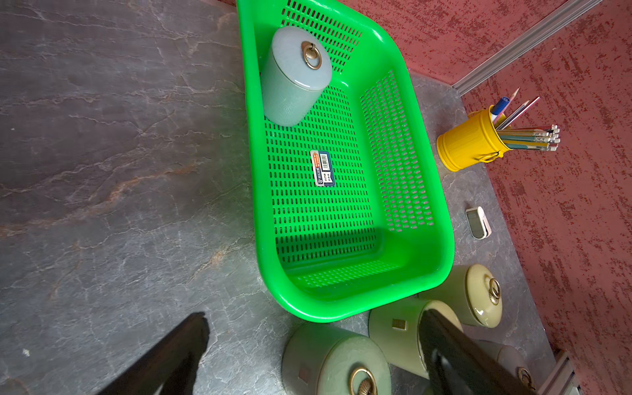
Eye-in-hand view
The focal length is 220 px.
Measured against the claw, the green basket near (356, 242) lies right.
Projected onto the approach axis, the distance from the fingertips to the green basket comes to 8.3 in.
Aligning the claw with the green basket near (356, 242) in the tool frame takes 2.6 in to the right and 4.8 in down.
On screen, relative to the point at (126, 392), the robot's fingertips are higher.
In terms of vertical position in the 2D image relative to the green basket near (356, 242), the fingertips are further down.
